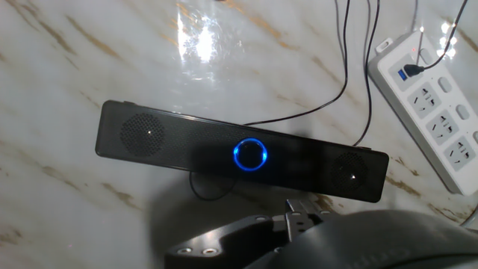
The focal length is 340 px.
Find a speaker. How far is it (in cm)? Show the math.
Position in the image: (148, 135)
Endpoints: (99, 126), (385, 175)
Apparent size = sqrt((385 - 99)^2 + (175 - 126)^2) = 290 px
True size: about 31.3 cm
Depth = focal length * true size / apparent size = 340 * 31.3 / 290 = 36.7 cm
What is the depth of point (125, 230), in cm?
42.1
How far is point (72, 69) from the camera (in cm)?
38.7
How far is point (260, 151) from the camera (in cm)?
36.5
